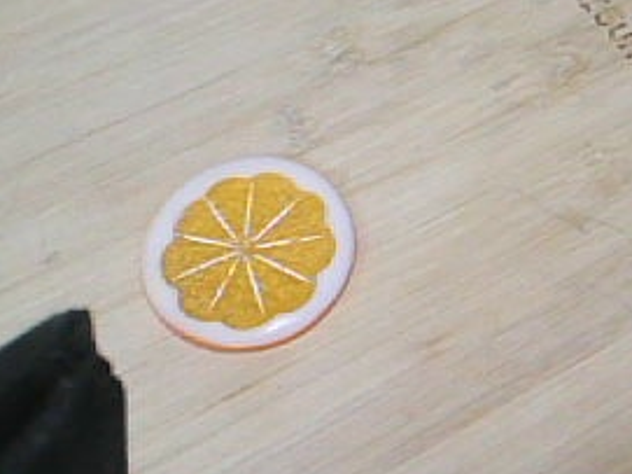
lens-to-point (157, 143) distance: 13.7 inches
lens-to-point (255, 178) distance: 13.1 inches
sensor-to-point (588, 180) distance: 12.7 inches
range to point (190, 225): 12.9 inches
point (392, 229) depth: 12.8 inches
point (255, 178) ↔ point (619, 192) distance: 4.1 inches
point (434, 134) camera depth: 13.3 inches
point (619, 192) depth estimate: 12.6 inches
